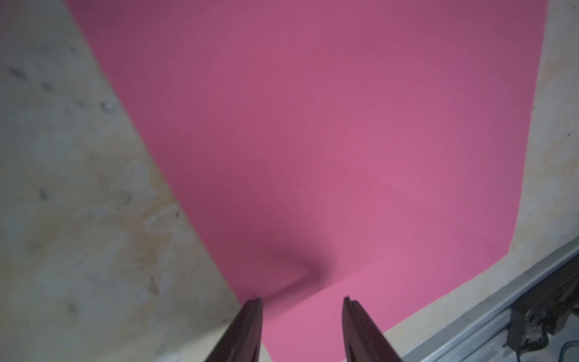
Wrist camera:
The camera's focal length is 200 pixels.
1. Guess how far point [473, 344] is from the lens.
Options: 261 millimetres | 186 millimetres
186 millimetres
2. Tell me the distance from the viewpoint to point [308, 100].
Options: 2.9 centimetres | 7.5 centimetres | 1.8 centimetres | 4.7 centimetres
7.5 centimetres
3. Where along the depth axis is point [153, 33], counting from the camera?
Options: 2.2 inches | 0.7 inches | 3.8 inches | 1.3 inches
2.2 inches
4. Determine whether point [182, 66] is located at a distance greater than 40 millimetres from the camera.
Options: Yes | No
Yes
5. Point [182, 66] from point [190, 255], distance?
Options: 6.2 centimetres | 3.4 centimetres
6.2 centimetres
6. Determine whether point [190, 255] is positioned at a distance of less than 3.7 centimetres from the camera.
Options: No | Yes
No
